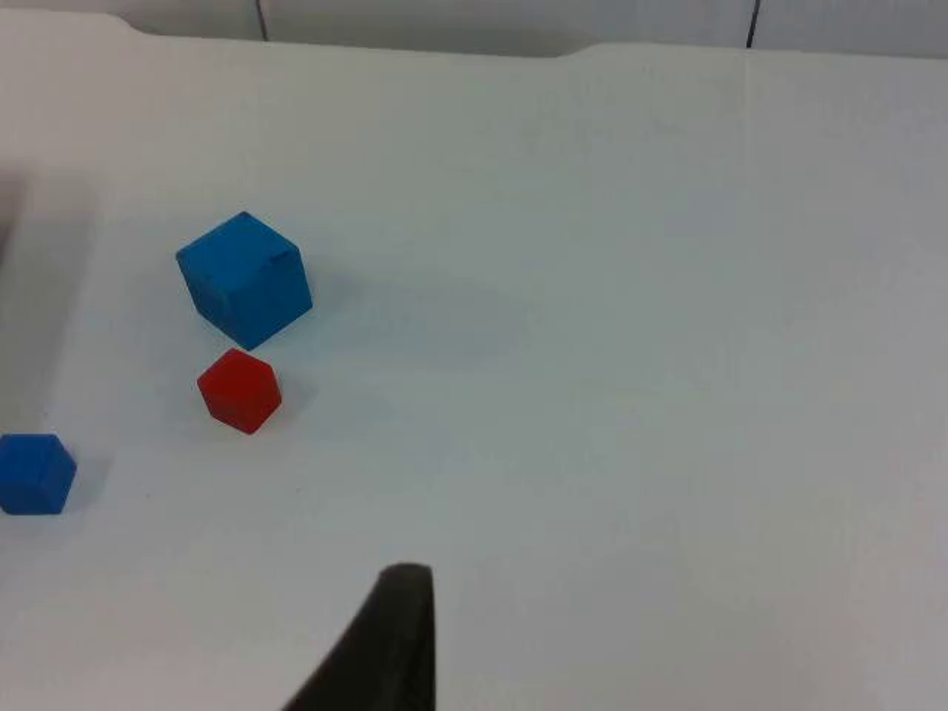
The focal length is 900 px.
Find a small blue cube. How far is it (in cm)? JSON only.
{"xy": [33, 474], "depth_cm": 43.8}
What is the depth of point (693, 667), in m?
0.395
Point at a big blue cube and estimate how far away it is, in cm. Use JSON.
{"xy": [245, 280], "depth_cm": 48.9}
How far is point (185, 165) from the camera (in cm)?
63.8
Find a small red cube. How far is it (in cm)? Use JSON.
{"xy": [239, 388], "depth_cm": 46.7}
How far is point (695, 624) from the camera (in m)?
0.407
